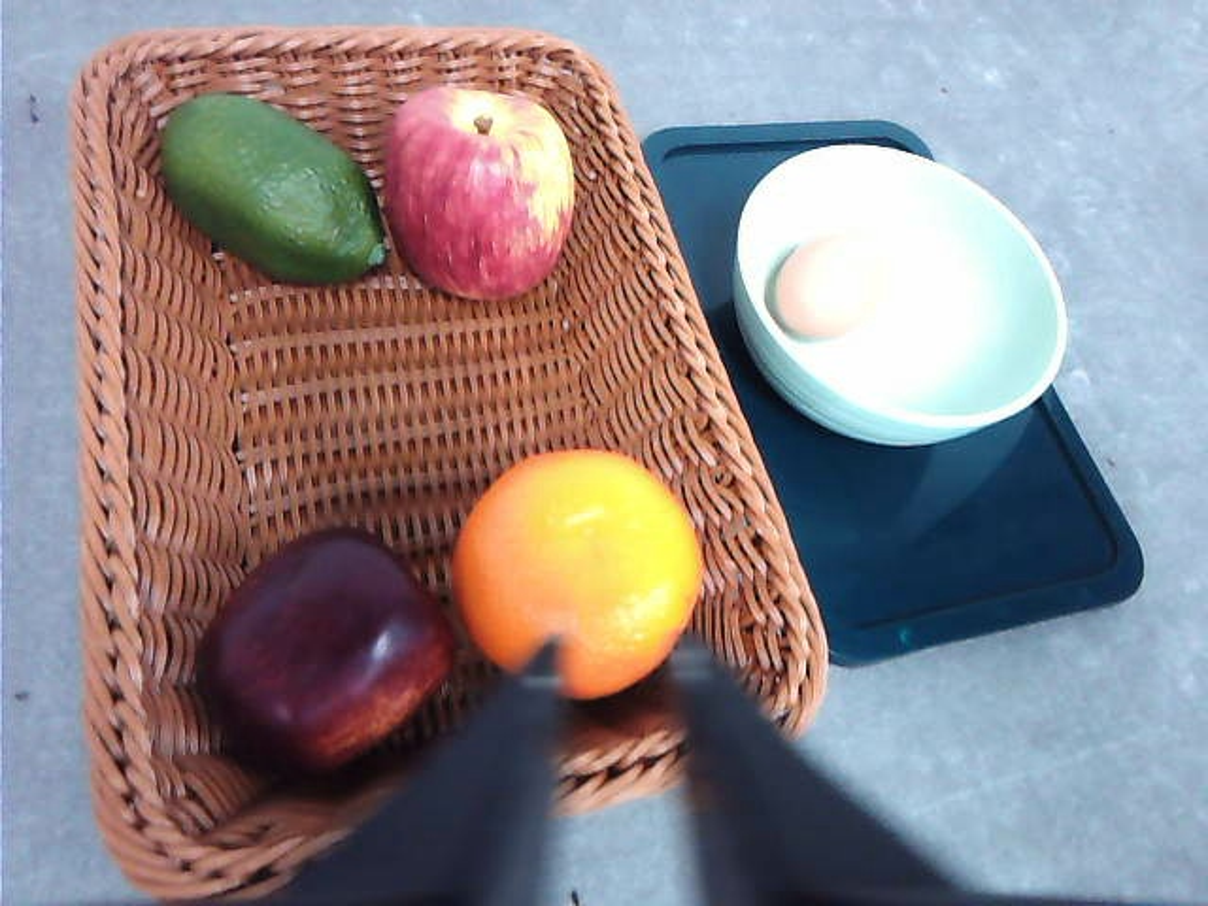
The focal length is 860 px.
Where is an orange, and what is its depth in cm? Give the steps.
Position in the image: (576, 552)
Edges: (467, 521), (690, 615)
Size in the image = √((690 - 467)² + (615 - 521)²) = 242 px
Actual size ≈ 7.3 cm
Depth = focal length · actual size / size in the image = 860 · 7.3 / 242 = 25.9 cm
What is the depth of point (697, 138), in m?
0.433
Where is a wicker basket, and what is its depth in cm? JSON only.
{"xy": [257, 414], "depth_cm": 30.9}
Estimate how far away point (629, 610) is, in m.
0.244
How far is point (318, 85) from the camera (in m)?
0.340
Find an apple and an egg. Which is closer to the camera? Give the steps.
Apple: pixel (480, 174), depth ≈ 29.4 cm
Egg: pixel (833, 278), depth ≈ 38.0 cm
Comparison: 29.4 < 38.0
Answer: apple
